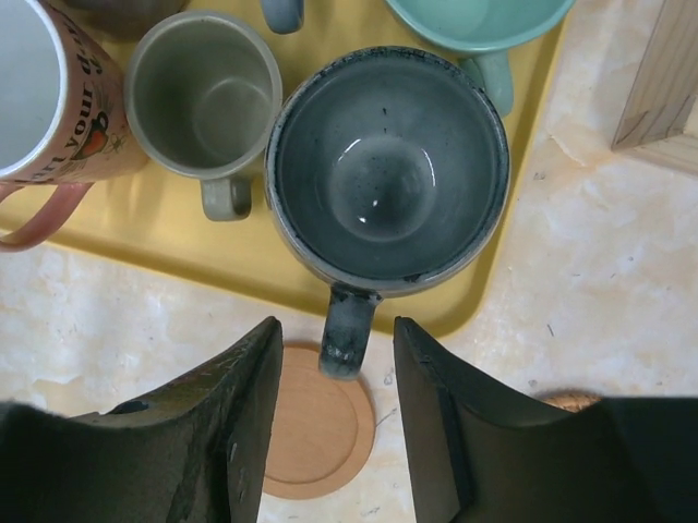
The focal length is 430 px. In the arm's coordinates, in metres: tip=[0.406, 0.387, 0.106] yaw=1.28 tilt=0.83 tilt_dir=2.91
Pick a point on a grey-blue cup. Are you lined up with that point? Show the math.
Grey-blue cup: at (388, 151)
Where the gripper would land if it went straight down: (339, 320)
Offset right in the image ~ 0.018 m
Offset up in the image ~ 0.066 m
Image right, in the arm's axes = (cos(yaw), sin(yaw)) = (cos(1.28), sin(1.28)) = (0.287, 0.958)
Image up, in the arm's axes = (-sin(yaw), cos(yaw)) = (-0.958, 0.287)
Move = offset right * image right + offset up * image up = 0.018 * (0.287, 0.958) + 0.066 * (-0.958, 0.287) = (-0.058, 0.036) m
Goal = tip + move = (0.406, 0.387) + (-0.058, 0.036) = (0.348, 0.423) m
Length of the move = sqrt((-0.058)**2 + 0.036**2) = 0.068 m
Lined up (within 0.02 m)? 0.068 >= 0.02, so no
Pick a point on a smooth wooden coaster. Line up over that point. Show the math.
Smooth wooden coaster: at (323, 429)
Where the gripper would land if it went straight down: (339, 320)
Offset right in the image ~ -0.014 m
Offset up in the image ~ -0.075 m
Image right, in the arm's axes = (cos(yaw), sin(yaw)) = (cos(1.28), sin(1.28)) = (0.287, 0.958)
Image up, in the arm's axes = (-sin(yaw), cos(yaw)) = (-0.958, 0.287)
Move = offset right * image right + offset up * image up = -0.014 * (0.287, 0.958) + (-0.075) * (-0.958, 0.287) = (0.068, -0.035) m
Goal = tip + move = (0.406, 0.387) + (0.068, -0.035) = (0.474, 0.352) m
Length of the move = sqrt(0.068**2 + (-0.035)**2) = 0.076 m
Lined up before moving (within 0.02 m)? 0.076 >= 0.02, so no
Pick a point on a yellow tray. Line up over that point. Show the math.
Yellow tray: at (144, 220)
Where the gripper would land if it went straight down: (339, 320)
Offset right in the image ~ -0.112 m
Offset up in the image ~ 0.040 m
Image right, in the arm's axes = (cos(yaw), sin(yaw)) = (cos(1.28), sin(1.28)) = (0.287, 0.958)
Image up, in the arm's axes = (-sin(yaw), cos(yaw)) = (-0.958, 0.287)
Move = offset right * image right + offset up * image up = -0.112 * (0.287, 0.958) + 0.040 * (-0.958, 0.287) = (-0.070, -0.096) m
Goal = tip + move = (0.406, 0.387) + (-0.070, -0.096) = (0.336, 0.291) m
Length of the move = sqrt((-0.070)**2 + (-0.096)**2) = 0.119 m
Lined up before moving (within 0.02 m)? 0.119 >= 0.02, so no
